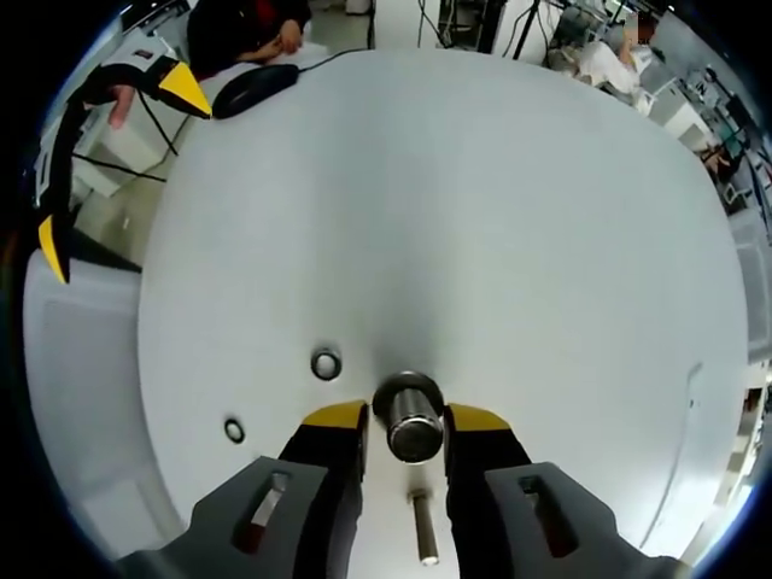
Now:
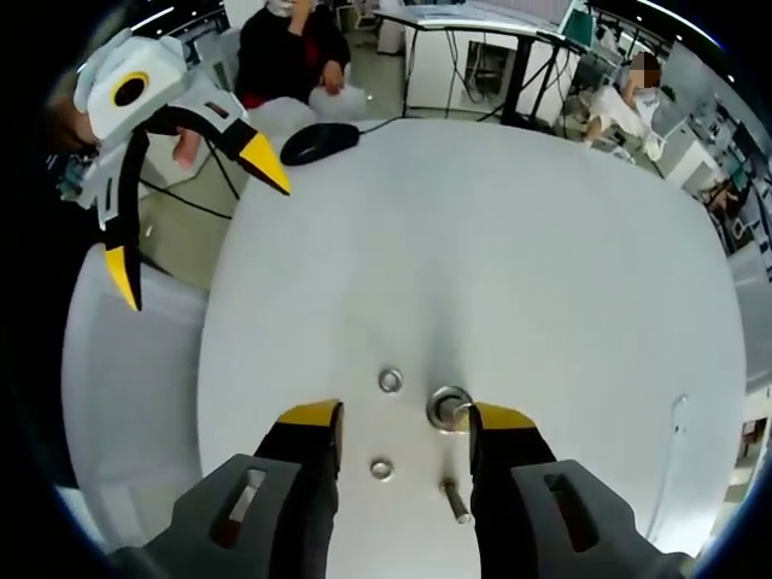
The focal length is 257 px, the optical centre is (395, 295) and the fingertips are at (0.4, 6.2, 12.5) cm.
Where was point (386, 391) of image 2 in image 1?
[323, 377]
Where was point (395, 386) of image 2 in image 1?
[334, 371]
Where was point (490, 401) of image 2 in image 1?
[463, 400]
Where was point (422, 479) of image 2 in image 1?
[391, 488]
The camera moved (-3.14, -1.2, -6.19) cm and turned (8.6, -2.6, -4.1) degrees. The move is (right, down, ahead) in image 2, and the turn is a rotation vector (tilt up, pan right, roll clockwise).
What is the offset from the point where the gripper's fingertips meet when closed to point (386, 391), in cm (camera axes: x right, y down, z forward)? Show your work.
In image 1: (323, 377)
Lens distortion: small
Corrected for the turn = (323, 377) rotated by (-8.6, 2.6, 4.1) degrees = (324, 415)
Parallax in x = 324 − 386 = -62 px
Pixels from centre = 324 − 395 = -71 px
Depth = (focal length × move right − pixels from centre × move ahead) ÷ parallax = (257 × (-3.14) − (-71) × (-6.19)) ÷ (-62) = (-806.98 − 439.49) ÷ (-62) = -1246.47 ÷ (-62) = 20.1 cm
Right of the camera ≈ -0.7 cm
Down from the camera ≈ 7.9 cm
Offset = (right, down, depth) − fingertips = (-0.7, 7.9, 20.1) − (0.4, 6.2, 12.5) = (-1.1, 1.7, 7.6) cm
Between the fingers? no
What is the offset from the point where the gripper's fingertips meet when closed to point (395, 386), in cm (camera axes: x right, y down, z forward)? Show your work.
In image 1: (334, 371)
Lens distortion: small
Corrected for the turn = (334, 371) rotated by (-8.6, 2.6, 4.1) degrees = (336, 410)
Parallax in x = 336 − 395 = -59 px
Pixels from centre = 336 − 395 = -59 px
Depth = (focal length × move right − pixels from centre × move ahead) ÷ parallax = (257 × (-3.14) − (-59) × (-6.19)) ÷ (-59) = (-806.98 − 365.21) ÷ (-59) = -1172.19 ÷ (-59) = 19.9 cm
Right of the camera ≈ 0.0 cm
Down from the camera ≈ 7.4 cm
Offset = (right, down, depth) − fingertips = (0.0, 7.4, 19.9) − (0.4, 6.2, 12.5) = (-0.4, 1.2, 7.4) cm
Between the fingers? no
